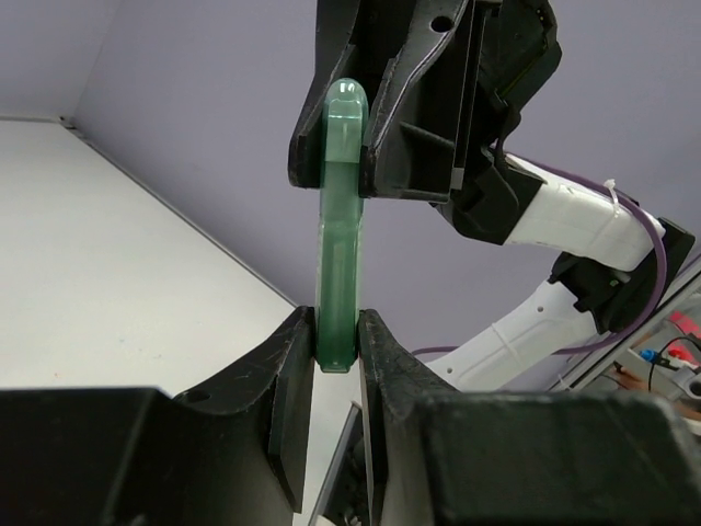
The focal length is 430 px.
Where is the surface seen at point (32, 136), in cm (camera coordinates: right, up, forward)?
(-51.5, 21.3, 67.9)

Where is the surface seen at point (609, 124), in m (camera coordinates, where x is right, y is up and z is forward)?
(0.390, 0.220, 0.646)

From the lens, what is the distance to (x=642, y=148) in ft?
2.12

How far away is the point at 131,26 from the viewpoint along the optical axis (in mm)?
751

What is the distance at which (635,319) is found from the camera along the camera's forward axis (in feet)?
1.44

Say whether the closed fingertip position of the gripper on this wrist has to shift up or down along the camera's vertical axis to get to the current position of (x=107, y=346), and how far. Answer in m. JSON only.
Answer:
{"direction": "down", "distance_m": 0.067}

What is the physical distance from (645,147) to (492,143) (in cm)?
51.6

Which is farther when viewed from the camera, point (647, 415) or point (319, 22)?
point (319, 22)

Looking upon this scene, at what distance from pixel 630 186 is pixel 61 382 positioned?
0.79 m

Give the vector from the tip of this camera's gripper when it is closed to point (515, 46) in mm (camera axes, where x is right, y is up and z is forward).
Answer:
(97, 142, 90)

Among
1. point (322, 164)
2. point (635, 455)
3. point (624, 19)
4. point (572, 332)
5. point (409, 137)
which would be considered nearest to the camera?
point (635, 455)

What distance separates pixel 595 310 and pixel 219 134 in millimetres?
662

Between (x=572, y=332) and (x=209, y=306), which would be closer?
(x=572, y=332)

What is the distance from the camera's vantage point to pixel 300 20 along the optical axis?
692 mm

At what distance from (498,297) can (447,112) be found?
63.8cm

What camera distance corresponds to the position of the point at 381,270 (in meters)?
0.79

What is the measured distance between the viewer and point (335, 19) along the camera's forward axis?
15.8cm

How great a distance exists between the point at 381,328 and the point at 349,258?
2.3cm

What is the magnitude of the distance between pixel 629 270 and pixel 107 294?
57.7 cm

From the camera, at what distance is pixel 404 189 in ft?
0.47

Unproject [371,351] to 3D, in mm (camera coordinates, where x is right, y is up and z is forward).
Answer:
(4, -19, 101)

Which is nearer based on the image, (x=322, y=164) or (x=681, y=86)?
(x=322, y=164)

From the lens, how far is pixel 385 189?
0.405 feet

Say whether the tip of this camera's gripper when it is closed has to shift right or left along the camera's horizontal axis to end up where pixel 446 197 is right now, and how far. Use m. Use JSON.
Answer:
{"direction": "right", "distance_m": 0.043}

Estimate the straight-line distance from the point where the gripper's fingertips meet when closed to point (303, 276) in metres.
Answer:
0.68

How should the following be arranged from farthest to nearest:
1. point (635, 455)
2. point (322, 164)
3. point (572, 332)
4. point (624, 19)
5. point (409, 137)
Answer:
point (624, 19) > point (572, 332) > point (409, 137) > point (322, 164) > point (635, 455)

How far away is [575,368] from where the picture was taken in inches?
29.23
